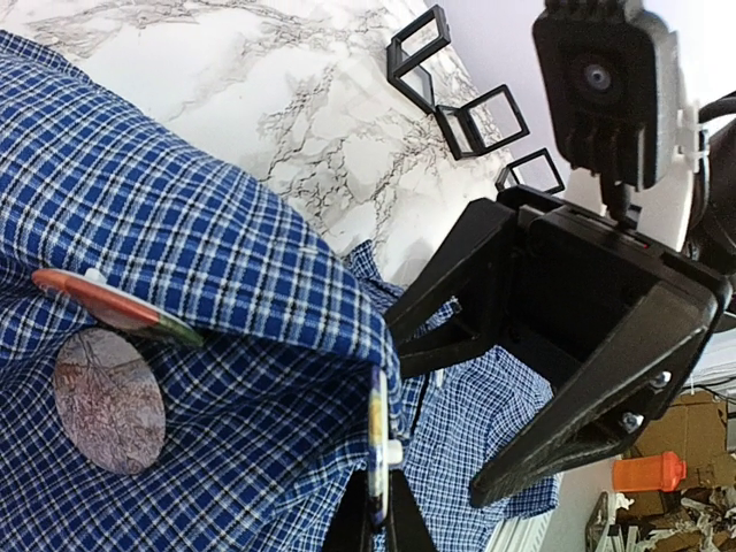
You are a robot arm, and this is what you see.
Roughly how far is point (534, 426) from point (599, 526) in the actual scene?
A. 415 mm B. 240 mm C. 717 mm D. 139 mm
C
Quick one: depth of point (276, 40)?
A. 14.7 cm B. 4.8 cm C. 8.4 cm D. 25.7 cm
D
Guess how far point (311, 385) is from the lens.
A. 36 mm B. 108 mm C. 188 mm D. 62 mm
B
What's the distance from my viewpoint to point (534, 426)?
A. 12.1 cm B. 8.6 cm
B
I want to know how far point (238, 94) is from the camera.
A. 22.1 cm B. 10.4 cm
A
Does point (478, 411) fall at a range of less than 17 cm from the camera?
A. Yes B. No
B
